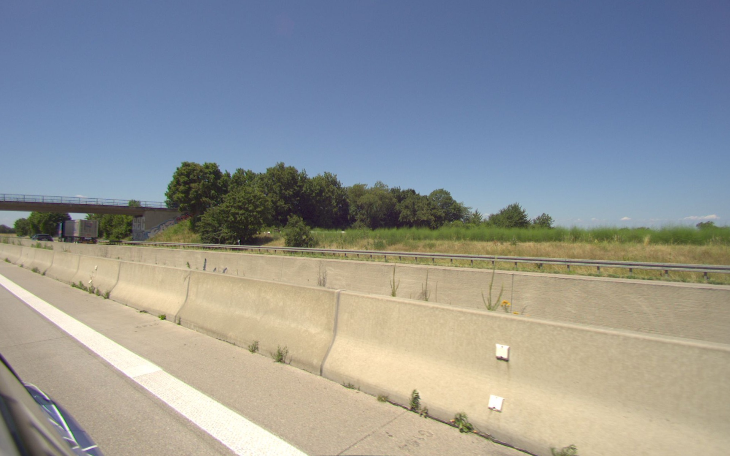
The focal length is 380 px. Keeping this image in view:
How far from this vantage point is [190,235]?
2457 inches

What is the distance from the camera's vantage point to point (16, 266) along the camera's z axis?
53.8 feet

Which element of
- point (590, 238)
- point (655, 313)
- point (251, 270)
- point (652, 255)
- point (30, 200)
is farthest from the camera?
point (30, 200)

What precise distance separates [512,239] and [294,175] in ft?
161

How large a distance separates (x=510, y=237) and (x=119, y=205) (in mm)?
63232

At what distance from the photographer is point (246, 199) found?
2038 inches

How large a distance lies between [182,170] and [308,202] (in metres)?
22.8

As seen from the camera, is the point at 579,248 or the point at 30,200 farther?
the point at 30,200

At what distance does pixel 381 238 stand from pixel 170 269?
3262 centimetres

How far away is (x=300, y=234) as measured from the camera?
43.6m

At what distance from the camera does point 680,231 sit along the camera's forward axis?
2568 centimetres

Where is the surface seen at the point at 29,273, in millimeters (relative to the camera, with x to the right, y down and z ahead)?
(-11743, 1629, 13501)

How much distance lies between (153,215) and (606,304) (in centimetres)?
7495

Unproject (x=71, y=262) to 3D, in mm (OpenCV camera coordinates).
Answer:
(-8675, 1053, 11427)

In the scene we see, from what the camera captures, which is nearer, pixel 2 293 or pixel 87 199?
pixel 2 293

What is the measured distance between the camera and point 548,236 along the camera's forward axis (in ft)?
103

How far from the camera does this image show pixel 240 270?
30.3 ft

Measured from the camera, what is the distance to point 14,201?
58883 millimetres

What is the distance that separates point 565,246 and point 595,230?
2691 millimetres

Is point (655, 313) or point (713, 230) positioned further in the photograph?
point (713, 230)

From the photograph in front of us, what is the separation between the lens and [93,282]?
9584 millimetres

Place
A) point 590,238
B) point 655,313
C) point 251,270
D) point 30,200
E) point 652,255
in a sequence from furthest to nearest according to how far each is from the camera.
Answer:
point 30,200 > point 590,238 > point 652,255 > point 251,270 > point 655,313

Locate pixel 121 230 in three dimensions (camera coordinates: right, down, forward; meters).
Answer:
(-49.20, 0.64, 78.49)
